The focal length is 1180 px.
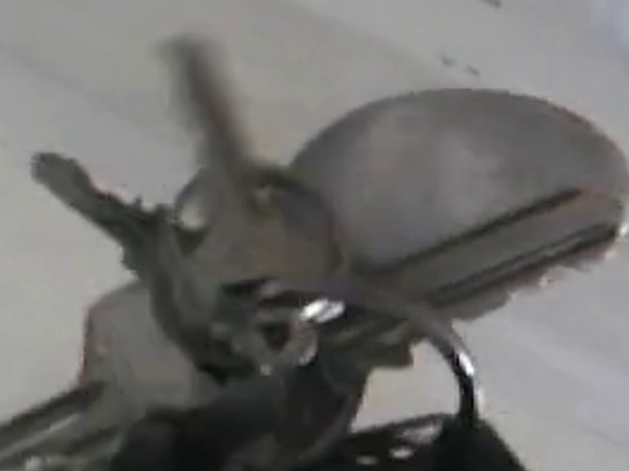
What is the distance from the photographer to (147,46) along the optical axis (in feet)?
0.709

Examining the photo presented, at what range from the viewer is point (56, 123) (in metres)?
0.215

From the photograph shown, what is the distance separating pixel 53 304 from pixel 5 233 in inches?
0.62

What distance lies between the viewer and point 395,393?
8.60 inches

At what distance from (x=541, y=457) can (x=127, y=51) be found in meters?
0.108

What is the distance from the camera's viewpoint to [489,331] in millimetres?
222

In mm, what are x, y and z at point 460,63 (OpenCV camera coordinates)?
(28, -33, 221)

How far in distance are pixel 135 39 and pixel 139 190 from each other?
28mm

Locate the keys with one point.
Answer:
(273, 268)

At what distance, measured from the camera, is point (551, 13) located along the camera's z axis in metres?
0.222

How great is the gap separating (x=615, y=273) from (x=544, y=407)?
0.029 metres

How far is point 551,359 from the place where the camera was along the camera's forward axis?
22.3 cm

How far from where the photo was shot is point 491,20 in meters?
0.221

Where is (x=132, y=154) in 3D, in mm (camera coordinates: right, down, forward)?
(-33, -15, 216)

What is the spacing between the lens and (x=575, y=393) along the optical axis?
0.224m
